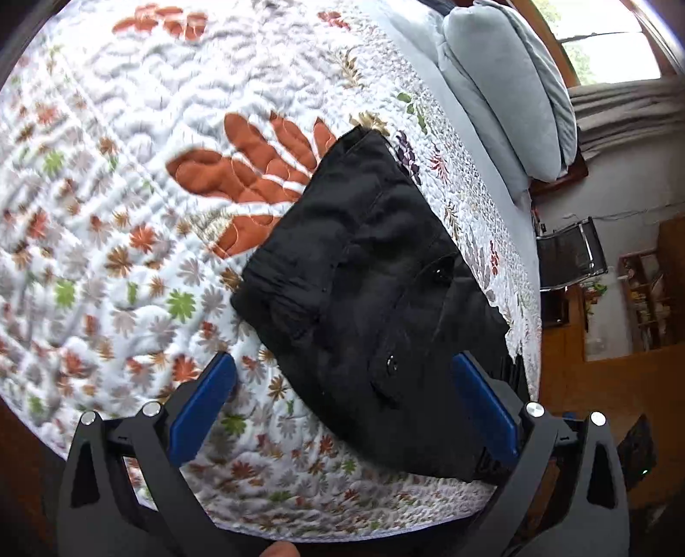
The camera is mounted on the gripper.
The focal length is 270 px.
Operator: Need to know the nearer one: the pants at x=372, y=300 or the spot at x=474, y=229. Reply in plain English.
Robot: The pants at x=372, y=300 is in front.
Operator: Which has the larger distance to the camera, the quilt at x=126, y=192 or the spot at x=200, y=84? Reply in plain English.
Robot: That's the spot at x=200, y=84.
Operator: Tell me how far into the scene the spot at x=561, y=262 sits, measured from the camera. I need it in metres. Reply in plain English.
Robot: The camera is 1.283 m from the spot at x=561, y=262.
Operator: What distance is there between the quilt at x=126, y=192 and the pants at x=372, y=300 (metres)? Reply in plain English.
Robot: Looks like 0.143 m.
Operator: How far back from the lens is the spot at x=340, y=500 (metres)? Reply in plain English.
Robot: It's roughly 0.153 m from the lens.
Operator: What is the depth value of the spot at x=503, y=110 (metres)? Reply in plain English.
Robot: Its depth is about 0.632 m.
Operator: need distance the spot at x=561, y=262 to the spot at x=474, y=229
I need it in metres. Reply in plain English.
Robot: About 1.377 m.
Operator: What's the distance between the spot at x=440, y=355 and the spot at x=200, y=84 (metres)? Reply in plain English.
Robot: They're about 0.260 m apart.
